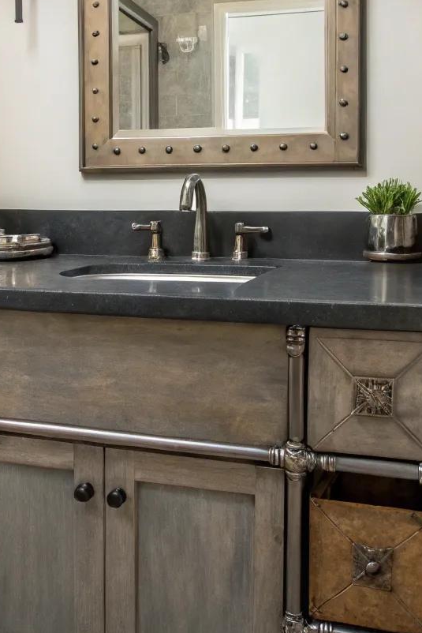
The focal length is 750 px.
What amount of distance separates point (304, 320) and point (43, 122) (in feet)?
3.99

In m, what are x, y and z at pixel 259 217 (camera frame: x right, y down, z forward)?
(0.12, -0.25, 1.89)

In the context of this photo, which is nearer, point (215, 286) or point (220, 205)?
point (215, 286)

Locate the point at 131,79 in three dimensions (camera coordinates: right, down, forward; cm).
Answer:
(-21, -62, 195)

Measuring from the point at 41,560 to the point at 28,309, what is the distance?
1.51ft

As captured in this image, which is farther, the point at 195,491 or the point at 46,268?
the point at 46,268

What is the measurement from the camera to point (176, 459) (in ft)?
4.13

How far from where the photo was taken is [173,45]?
190cm

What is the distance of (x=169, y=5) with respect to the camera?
6.22ft

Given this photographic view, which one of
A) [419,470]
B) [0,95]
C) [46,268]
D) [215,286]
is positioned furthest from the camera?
[0,95]

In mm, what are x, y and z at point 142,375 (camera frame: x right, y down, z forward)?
(-116, 98, 1260)

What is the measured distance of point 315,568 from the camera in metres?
1.22

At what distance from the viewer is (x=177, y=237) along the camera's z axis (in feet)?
6.38

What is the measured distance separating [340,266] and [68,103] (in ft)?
2.87

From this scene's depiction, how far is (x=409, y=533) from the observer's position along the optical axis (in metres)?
1.17

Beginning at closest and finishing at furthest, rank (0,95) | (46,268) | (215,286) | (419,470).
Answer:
(419,470) < (215,286) < (46,268) < (0,95)

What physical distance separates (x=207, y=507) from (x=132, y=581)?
194 millimetres

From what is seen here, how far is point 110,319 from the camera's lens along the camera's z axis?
4.15ft

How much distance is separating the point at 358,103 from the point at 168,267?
0.59 m

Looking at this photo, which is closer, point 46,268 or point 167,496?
point 167,496

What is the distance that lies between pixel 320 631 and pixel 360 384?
1.31 ft

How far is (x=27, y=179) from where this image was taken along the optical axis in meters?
2.08

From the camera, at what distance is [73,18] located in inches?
78.9
